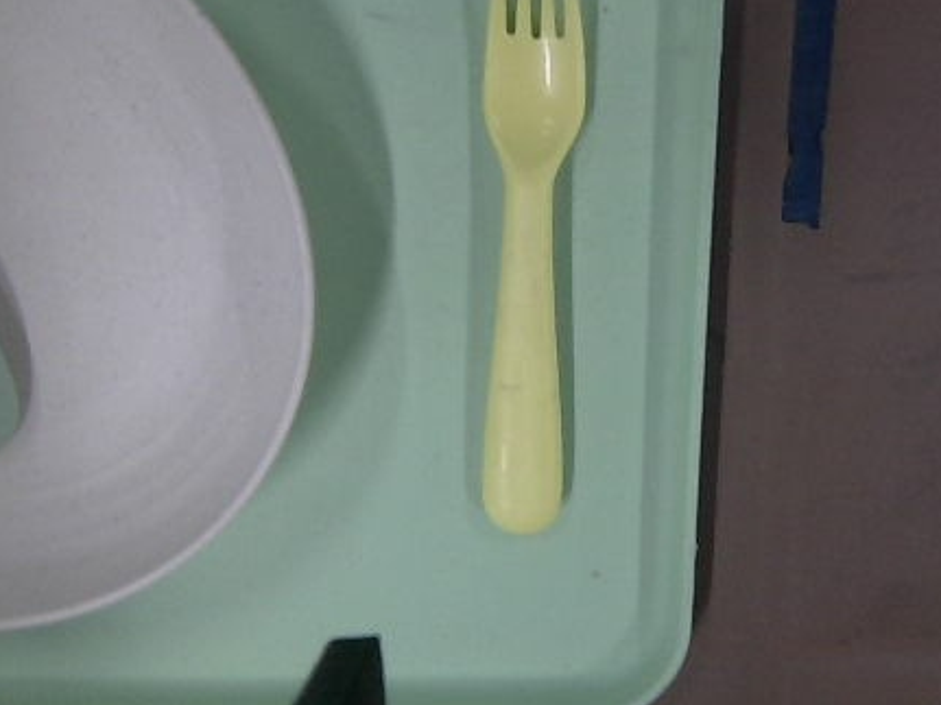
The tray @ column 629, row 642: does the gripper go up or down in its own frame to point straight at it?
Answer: Move down.
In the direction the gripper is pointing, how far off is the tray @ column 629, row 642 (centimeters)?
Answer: Close to 13.7 cm.
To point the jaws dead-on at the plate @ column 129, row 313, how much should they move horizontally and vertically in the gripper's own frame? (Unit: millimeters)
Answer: Shift 140 mm left and 41 mm up.
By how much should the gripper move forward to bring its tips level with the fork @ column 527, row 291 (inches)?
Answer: Approx. 4.5 in.
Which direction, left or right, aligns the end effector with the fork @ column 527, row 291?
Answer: Left, that's it.
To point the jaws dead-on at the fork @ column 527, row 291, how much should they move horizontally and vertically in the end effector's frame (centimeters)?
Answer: It's 3.5 cm left and 4.7 cm up.
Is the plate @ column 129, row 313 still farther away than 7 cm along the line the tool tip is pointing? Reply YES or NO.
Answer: YES
